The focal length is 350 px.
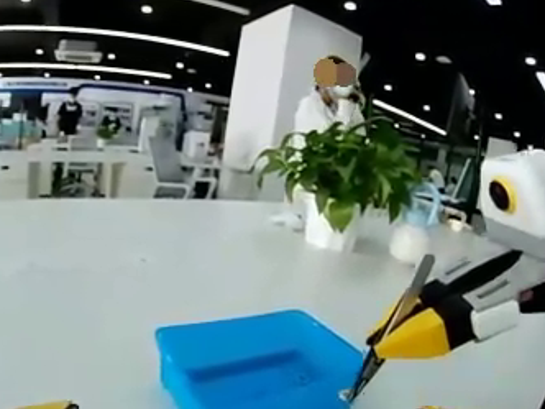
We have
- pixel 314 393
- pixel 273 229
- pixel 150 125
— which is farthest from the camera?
pixel 150 125

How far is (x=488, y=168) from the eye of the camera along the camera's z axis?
21.0 cm

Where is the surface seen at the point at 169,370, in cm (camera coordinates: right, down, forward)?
(-8.1, 13.0, 24.3)

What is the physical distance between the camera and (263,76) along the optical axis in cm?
319.0

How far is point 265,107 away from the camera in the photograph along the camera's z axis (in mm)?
3158

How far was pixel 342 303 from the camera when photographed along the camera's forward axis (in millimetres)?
538

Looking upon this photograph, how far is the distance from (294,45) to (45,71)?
387.2 cm

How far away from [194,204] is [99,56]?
4.66 m

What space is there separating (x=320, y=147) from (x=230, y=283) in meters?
0.39

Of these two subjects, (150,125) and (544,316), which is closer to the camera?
(544,316)

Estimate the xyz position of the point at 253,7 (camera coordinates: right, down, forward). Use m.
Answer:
(-0.169, -2.133, 3.300)

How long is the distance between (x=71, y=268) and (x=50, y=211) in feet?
1.34

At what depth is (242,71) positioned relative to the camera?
347.8 centimetres

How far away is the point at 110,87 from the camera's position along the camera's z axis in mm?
4472

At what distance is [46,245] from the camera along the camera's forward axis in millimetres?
559

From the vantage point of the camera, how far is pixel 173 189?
2353 mm

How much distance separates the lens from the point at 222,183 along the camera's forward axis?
3.46 m

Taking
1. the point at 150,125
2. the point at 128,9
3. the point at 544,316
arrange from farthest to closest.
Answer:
the point at 128,9, the point at 150,125, the point at 544,316

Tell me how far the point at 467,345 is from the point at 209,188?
2989mm

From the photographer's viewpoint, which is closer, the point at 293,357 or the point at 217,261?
the point at 293,357

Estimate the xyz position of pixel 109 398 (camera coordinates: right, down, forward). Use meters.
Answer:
(-0.142, 0.167, 0.243)

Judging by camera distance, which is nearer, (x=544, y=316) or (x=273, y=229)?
(x=544, y=316)

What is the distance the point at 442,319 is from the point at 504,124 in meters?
5.79
